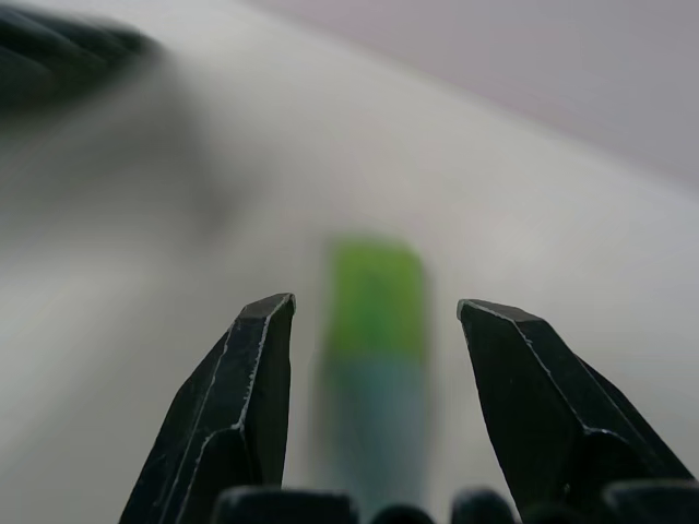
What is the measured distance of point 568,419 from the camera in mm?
61

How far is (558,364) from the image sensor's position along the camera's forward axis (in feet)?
0.22

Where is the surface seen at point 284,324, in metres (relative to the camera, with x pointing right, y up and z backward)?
(-0.012, -0.013, -0.088)

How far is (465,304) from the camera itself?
0.10 m

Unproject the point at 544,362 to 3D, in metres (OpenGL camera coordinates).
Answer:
(0.031, -0.016, -0.067)

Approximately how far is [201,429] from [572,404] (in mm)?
52

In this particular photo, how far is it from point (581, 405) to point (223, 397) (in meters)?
0.05

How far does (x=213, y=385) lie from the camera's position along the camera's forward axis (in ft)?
0.21

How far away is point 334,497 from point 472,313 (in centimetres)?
5.6

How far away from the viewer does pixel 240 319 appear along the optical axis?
0.08 meters

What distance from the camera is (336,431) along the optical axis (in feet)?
0.37

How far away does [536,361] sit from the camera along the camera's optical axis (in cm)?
6.9

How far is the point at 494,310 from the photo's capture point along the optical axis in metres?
0.09
